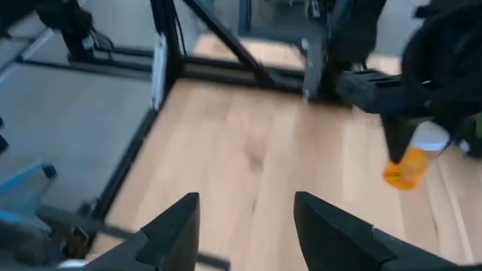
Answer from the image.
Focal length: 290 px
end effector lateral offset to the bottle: right 181 mm
